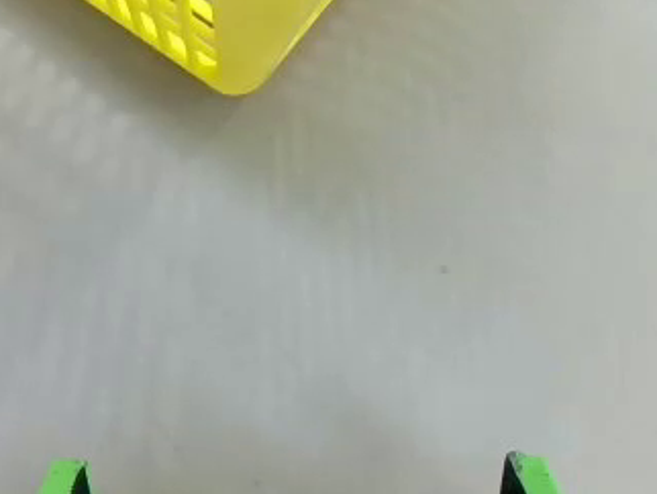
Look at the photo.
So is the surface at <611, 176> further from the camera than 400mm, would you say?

no

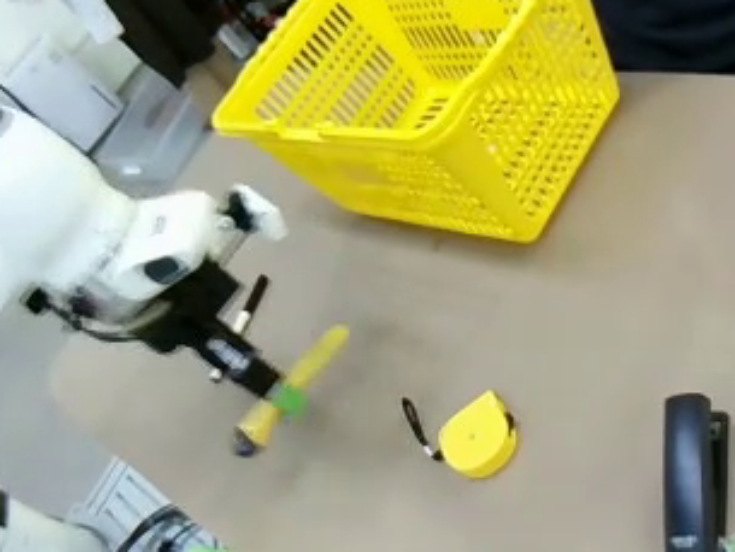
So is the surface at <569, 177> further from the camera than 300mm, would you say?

yes

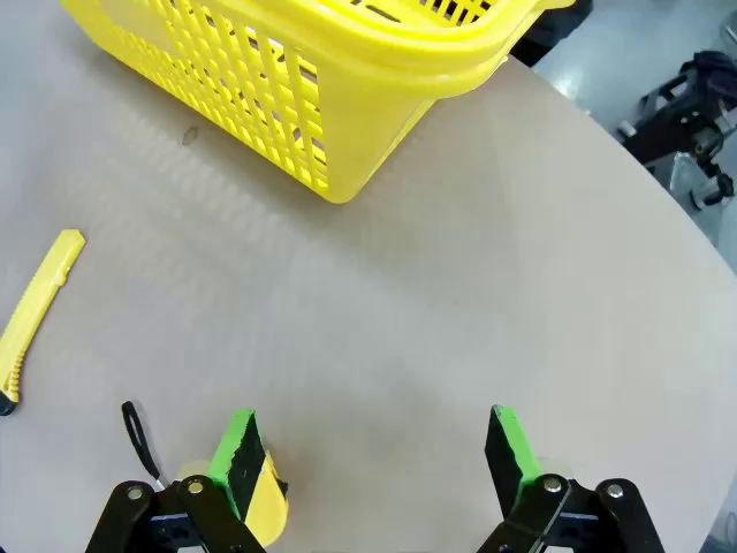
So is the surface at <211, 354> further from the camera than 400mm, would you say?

no

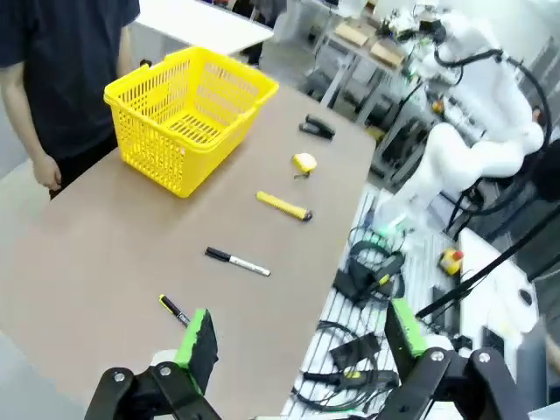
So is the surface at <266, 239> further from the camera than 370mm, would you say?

yes

